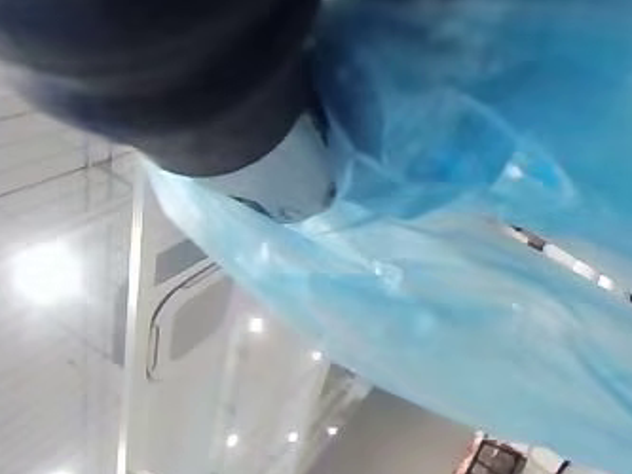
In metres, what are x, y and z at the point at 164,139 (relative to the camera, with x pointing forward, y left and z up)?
(0.069, 0.018, 0.012)

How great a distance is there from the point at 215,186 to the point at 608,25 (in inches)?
2.54

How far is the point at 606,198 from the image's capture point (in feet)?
0.259

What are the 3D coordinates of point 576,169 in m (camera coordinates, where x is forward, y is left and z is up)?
(0.079, -0.037, 0.010)

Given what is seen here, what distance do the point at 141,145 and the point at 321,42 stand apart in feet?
0.103

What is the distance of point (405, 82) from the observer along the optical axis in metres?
0.079

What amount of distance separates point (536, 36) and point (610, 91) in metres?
0.013

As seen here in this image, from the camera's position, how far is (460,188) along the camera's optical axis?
0.279 ft

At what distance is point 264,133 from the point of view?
0.247 ft

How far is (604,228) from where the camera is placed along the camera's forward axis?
0.082 meters

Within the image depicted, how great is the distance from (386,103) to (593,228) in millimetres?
36

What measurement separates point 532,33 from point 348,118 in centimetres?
2.9

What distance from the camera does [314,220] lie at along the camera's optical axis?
111 millimetres

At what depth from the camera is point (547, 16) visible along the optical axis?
0.075m

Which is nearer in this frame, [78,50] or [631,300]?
[78,50]

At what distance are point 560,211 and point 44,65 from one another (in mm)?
68

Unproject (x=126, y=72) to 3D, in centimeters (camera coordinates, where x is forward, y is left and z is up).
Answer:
(5.6, 1.8, 1.6)

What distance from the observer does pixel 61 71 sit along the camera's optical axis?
2.25 inches

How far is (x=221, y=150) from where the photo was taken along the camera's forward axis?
2.96 inches
